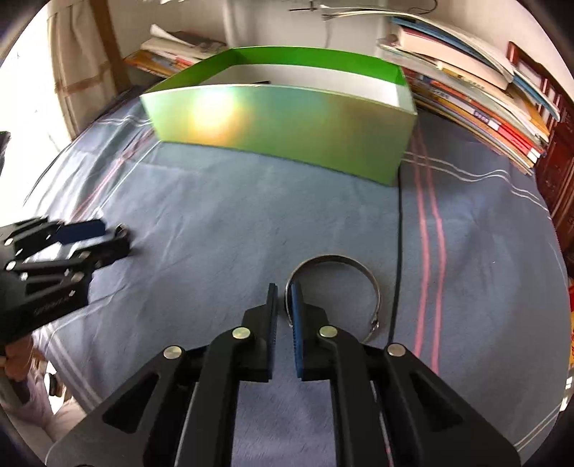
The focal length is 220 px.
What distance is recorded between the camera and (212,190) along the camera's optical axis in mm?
180

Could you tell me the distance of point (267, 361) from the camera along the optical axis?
6.6 centimetres

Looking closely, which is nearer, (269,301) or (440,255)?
(269,301)

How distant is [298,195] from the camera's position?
17.2 centimetres

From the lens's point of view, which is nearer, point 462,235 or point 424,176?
point 462,235

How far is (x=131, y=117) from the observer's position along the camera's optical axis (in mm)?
298

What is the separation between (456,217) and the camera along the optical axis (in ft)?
0.473

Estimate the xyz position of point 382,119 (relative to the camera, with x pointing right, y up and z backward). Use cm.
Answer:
(6.8, 7.8, -12.7)

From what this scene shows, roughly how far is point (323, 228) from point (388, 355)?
0.103 m

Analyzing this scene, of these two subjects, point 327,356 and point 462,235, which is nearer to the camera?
point 327,356

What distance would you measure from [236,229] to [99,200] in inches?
7.30

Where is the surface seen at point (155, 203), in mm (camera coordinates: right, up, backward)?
(-118, 28, -177)

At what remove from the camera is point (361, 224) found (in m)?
0.155

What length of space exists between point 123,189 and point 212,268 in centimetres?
15.6

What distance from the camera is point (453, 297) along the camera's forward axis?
0.117 m

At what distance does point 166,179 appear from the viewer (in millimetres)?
194

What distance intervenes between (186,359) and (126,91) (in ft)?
2.249
